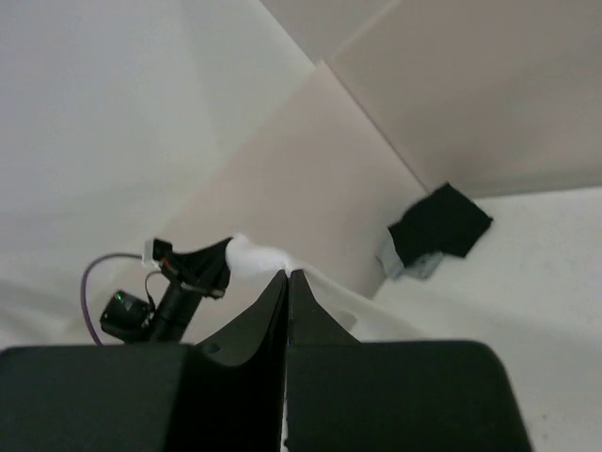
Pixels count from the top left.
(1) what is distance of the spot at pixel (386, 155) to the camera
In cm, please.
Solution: roughly 117.8 cm
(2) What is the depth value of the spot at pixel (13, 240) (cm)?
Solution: roughly 77.8 cm
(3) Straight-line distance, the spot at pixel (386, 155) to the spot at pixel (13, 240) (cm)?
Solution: roughly 100.1 cm
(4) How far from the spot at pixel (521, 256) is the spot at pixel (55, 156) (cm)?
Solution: roughly 103.1 cm
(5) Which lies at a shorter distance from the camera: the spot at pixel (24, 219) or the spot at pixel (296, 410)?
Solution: the spot at pixel (296, 410)
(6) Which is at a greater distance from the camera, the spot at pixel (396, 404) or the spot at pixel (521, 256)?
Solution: the spot at pixel (521, 256)
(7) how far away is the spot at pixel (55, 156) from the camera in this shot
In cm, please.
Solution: roughly 80.6 cm
